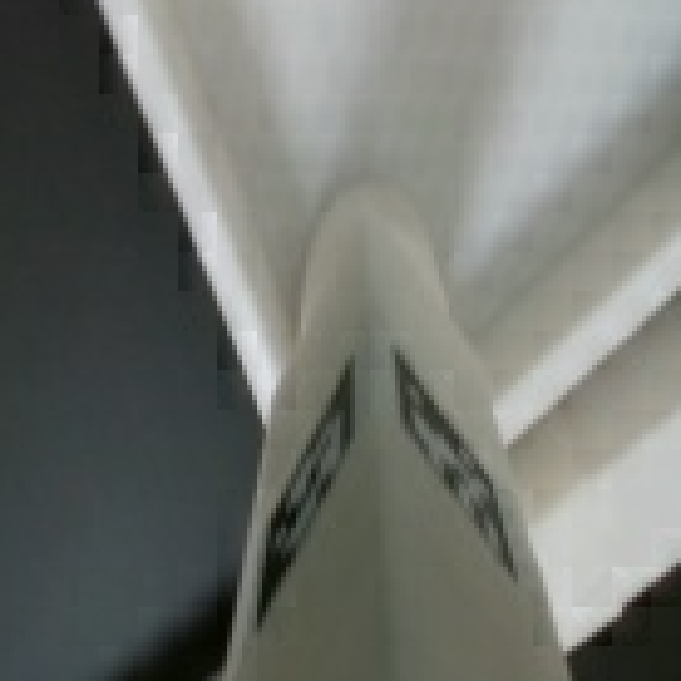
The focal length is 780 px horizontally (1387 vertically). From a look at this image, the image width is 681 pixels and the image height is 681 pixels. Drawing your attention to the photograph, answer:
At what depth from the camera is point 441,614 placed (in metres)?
0.072

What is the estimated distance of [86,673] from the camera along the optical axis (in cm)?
21.4

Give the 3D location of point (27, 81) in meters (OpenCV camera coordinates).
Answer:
(-0.072, -0.034, 0.186)

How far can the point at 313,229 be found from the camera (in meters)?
0.190

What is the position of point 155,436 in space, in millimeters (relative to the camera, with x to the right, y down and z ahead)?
(-47, 14, 202)

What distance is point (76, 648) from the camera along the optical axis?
21.2 centimetres

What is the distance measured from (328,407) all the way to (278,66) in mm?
97

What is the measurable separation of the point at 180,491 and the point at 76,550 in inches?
1.13

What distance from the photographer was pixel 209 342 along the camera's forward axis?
0.198 meters

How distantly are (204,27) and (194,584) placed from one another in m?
0.082

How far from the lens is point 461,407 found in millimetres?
110

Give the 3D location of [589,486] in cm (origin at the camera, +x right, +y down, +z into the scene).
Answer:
(5.7, 1.9, 17.4)

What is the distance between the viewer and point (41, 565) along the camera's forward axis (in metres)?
0.208

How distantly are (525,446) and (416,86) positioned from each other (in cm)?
5.6

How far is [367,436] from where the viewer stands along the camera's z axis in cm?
8.9

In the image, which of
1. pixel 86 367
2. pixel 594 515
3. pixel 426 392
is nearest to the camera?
pixel 426 392

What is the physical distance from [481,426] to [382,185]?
7.9 centimetres

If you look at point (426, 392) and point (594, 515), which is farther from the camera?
point (594, 515)

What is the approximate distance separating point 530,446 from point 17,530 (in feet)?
0.432

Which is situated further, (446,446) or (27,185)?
(27,185)

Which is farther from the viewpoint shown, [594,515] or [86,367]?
[86,367]

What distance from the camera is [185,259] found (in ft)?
0.637

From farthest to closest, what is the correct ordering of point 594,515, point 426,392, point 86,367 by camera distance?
point 86,367 → point 594,515 → point 426,392
